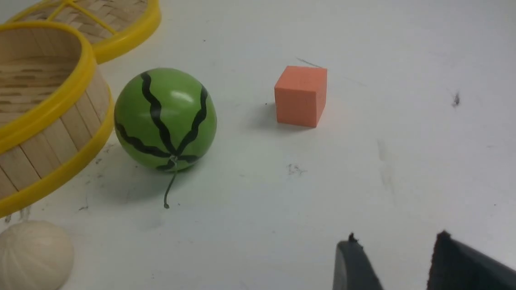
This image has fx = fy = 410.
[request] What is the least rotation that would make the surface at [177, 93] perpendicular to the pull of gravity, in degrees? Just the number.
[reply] 35
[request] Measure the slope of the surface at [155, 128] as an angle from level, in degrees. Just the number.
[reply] 69
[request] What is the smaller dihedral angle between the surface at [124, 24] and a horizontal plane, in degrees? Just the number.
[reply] 1
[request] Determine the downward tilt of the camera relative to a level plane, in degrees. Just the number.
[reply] 41
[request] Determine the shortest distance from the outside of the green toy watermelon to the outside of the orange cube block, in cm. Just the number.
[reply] 5.5
